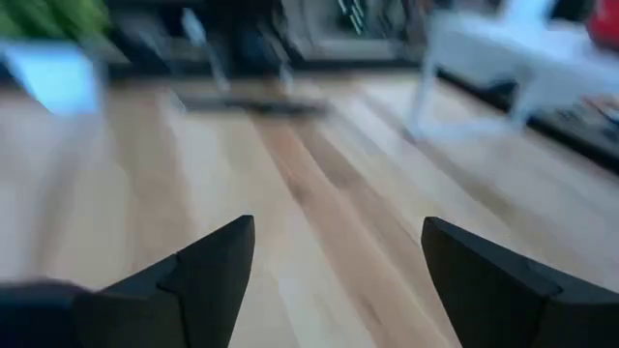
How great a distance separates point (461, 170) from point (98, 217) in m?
0.340

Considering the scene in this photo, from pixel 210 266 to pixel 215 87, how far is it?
40.3cm

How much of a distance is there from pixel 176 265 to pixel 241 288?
0.029 meters

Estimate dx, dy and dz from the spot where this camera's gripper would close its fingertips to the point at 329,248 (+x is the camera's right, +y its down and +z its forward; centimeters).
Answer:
(0.4, 3.5, 12.3)

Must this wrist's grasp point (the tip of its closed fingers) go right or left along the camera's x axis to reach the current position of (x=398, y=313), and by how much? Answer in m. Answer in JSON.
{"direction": "right", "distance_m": 0.045}

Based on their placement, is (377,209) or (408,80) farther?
(408,80)

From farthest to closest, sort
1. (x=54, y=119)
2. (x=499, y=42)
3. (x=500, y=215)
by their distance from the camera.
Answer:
(x=54, y=119)
(x=500, y=215)
(x=499, y=42)

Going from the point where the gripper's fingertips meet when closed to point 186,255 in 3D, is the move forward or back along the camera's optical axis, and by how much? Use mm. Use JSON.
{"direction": "back", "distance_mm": 35}

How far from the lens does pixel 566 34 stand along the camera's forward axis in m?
0.310

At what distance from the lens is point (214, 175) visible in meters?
0.283

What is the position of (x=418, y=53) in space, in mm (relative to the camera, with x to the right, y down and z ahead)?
(220, -249, 639)

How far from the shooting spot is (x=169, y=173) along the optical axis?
0.277 m

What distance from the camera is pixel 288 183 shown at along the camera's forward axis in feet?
0.941

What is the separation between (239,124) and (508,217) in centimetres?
29.0

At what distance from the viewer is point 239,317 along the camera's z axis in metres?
0.182

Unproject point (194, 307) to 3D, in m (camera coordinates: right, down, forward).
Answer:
(-0.024, 0.027, 0.064)

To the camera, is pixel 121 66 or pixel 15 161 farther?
pixel 121 66

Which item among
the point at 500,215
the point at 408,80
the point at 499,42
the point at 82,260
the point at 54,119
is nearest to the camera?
the point at 82,260

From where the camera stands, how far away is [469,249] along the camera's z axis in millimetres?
80

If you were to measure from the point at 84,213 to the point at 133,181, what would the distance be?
45 millimetres

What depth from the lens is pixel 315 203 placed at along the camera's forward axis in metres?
0.270

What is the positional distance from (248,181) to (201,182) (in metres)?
0.040

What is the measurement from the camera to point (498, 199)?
307mm

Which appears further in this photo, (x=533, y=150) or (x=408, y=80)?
(x=408, y=80)

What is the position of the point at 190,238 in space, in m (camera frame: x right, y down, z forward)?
(-0.085, 0.044, 0.224)

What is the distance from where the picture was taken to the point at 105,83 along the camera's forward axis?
0.401 metres

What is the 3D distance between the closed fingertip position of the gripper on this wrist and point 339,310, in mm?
106
